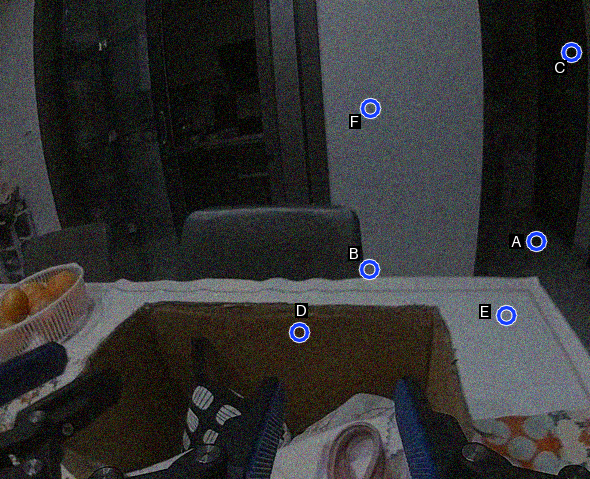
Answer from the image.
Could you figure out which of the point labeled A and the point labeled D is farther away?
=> the point labeled A
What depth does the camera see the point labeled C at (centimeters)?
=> approximately 179 cm
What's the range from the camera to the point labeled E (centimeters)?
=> approximately 42 cm
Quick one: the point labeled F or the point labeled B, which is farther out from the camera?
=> the point labeled B
